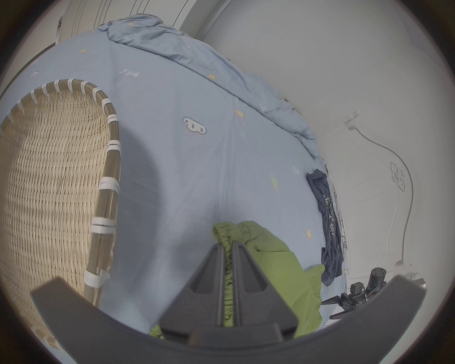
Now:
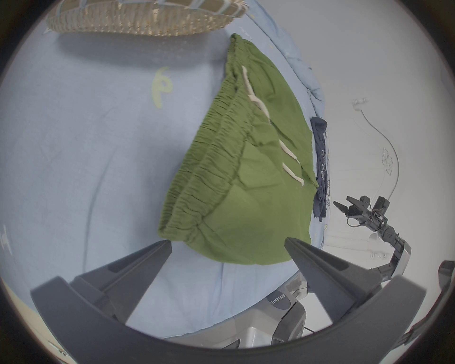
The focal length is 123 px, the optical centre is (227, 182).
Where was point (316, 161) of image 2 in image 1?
[322, 223]
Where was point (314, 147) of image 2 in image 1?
[317, 209]
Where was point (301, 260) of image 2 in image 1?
on the gripper
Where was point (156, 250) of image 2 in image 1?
on the gripper
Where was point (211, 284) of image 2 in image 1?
out of view
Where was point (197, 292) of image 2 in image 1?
out of view
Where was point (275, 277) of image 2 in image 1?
out of view
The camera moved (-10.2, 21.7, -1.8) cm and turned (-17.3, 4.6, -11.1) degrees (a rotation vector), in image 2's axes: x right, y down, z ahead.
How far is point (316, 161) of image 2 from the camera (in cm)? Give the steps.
Same point in image 1: (322, 223)
Lens distortion: too large to triangulate
Depth ~ 53.5 cm
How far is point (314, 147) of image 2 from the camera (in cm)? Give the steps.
Same point in image 1: (317, 209)
Lens distortion: too large to triangulate
Depth ~ 52.5 cm
